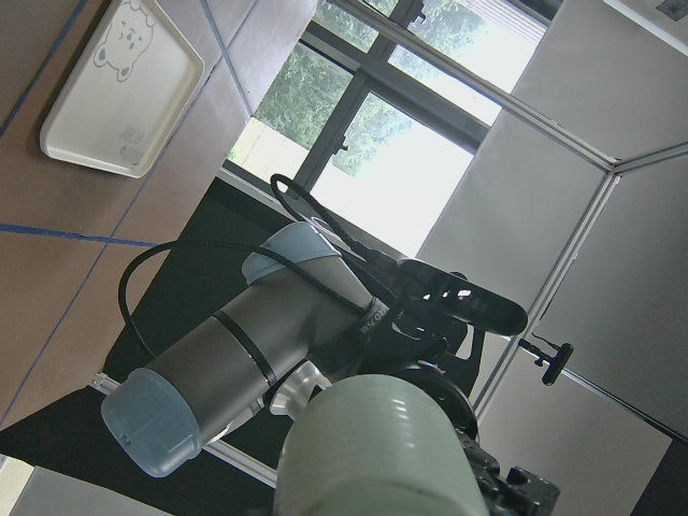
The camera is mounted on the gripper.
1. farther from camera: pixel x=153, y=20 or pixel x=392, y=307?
Pixel x=153, y=20
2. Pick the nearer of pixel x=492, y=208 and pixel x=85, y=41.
Pixel x=85, y=41
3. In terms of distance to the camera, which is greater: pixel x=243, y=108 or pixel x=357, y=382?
Pixel x=243, y=108
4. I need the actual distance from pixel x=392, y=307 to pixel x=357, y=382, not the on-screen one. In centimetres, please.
20.9 cm
